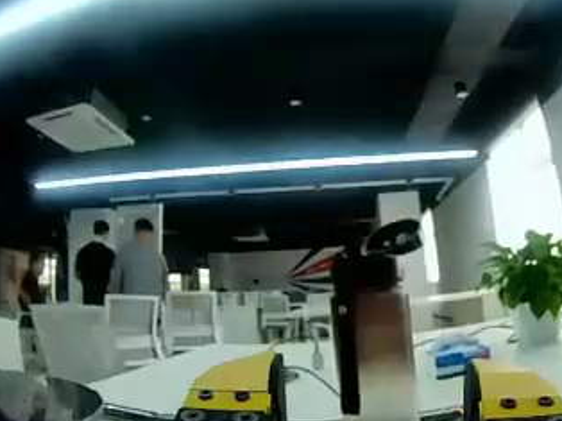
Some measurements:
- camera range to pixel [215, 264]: 5.94 m
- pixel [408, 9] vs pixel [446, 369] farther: pixel [408, 9]
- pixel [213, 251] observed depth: 5.97 m
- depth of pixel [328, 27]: 2.71 m
